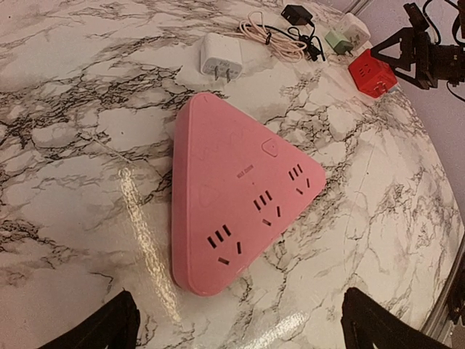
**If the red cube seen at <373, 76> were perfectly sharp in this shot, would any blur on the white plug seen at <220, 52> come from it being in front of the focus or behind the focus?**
In front of the focus.

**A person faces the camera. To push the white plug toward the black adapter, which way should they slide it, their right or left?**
Left.

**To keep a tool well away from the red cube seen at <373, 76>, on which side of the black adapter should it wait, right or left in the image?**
Left.

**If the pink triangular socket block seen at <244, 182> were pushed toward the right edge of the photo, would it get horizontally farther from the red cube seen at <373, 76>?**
No.

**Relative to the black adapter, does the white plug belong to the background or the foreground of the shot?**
The foreground.

